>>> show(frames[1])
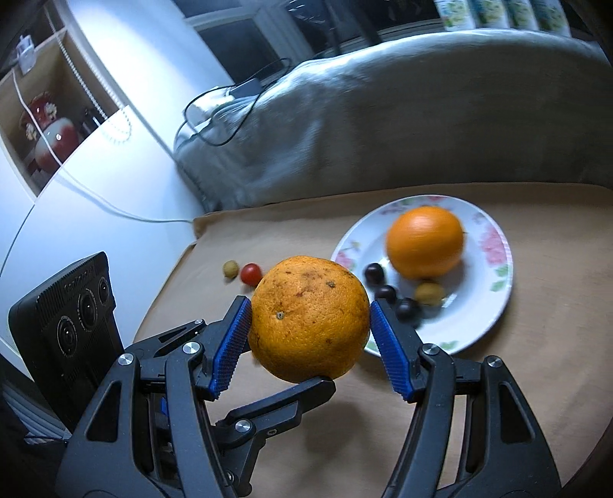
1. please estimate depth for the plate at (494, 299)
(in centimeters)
13.8
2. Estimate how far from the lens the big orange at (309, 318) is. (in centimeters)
10.3
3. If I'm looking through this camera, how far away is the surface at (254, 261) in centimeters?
37.1
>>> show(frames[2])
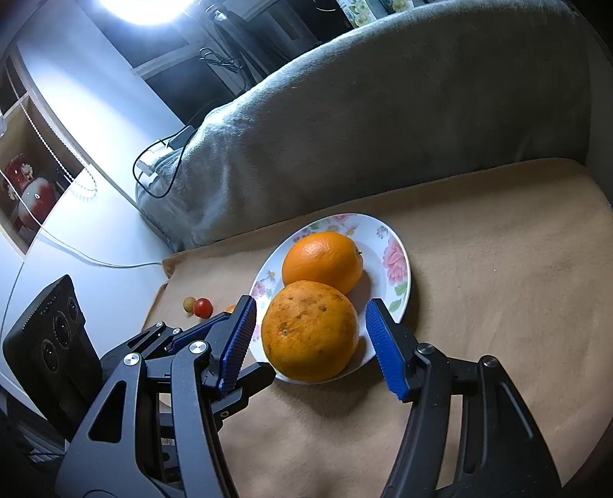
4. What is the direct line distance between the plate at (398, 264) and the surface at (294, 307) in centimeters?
9.2
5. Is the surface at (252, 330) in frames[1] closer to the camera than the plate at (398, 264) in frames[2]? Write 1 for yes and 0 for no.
1
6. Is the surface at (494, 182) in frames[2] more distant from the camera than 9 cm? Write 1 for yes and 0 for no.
1
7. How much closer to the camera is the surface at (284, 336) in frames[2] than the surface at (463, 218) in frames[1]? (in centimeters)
6.0
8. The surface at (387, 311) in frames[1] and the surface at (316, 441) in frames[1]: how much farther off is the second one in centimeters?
5.0
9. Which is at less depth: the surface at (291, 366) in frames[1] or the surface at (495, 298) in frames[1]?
surface at (291, 366) in frames[1]
